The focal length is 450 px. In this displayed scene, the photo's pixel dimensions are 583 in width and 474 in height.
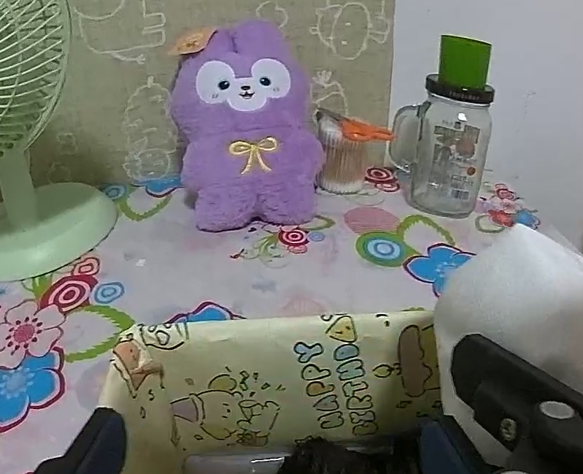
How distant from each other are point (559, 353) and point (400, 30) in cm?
48.6

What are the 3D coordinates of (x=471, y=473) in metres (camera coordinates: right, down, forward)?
(0.033, 0.041, 0.068)

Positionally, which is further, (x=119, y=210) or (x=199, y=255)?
(x=119, y=210)

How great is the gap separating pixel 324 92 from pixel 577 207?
0.50 m

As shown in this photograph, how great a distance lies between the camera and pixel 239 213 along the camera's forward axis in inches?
16.10

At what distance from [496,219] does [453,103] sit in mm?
140

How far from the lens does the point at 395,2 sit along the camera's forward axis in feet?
1.54

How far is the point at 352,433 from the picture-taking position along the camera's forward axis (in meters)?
0.20

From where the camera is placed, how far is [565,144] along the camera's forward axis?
1.974 ft

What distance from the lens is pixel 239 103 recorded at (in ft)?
1.31

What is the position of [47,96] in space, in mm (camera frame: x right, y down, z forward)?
(-178, -110, 288)

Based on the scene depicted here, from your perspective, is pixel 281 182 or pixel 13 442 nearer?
pixel 13 442

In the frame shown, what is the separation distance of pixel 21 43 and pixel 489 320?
313 millimetres

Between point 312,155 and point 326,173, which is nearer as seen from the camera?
point 312,155

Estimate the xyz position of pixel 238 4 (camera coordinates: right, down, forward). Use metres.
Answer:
(-0.055, -0.257, 0.445)

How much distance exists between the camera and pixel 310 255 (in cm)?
38.7

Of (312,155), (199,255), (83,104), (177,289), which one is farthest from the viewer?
(83,104)

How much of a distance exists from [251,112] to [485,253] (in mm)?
316

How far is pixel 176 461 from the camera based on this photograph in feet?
0.62

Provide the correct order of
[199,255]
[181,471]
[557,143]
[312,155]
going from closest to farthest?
[181,471], [199,255], [312,155], [557,143]

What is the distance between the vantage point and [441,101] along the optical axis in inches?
16.09

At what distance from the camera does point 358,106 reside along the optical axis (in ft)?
1.74

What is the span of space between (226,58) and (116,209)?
0.20 meters
